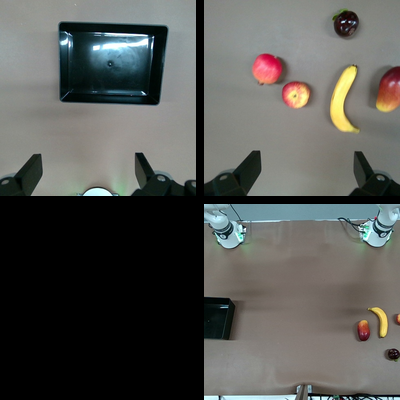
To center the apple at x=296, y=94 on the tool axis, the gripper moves 44 mm to the left and 55 mm up.
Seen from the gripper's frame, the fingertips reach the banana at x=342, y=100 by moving 77 mm to the right, 38 mm up and 262 mm forward.
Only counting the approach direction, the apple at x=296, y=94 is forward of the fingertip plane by 247 mm.
